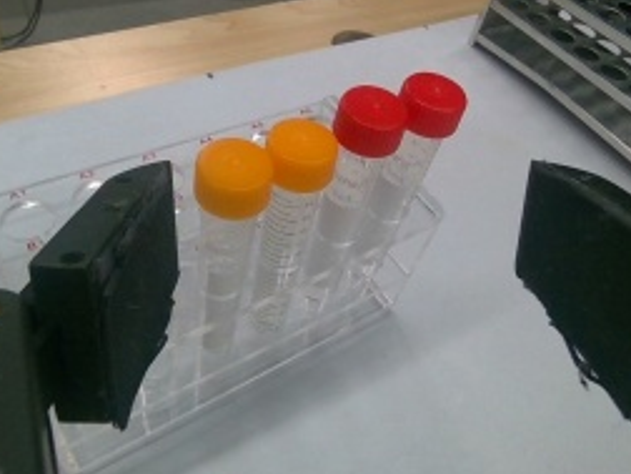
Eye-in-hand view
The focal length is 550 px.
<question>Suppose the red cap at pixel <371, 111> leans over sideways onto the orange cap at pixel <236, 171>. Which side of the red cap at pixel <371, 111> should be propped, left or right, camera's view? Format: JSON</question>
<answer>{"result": "left"}</answer>
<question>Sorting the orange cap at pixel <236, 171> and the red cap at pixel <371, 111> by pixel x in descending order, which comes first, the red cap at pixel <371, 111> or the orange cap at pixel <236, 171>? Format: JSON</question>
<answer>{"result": "the red cap"}</answer>
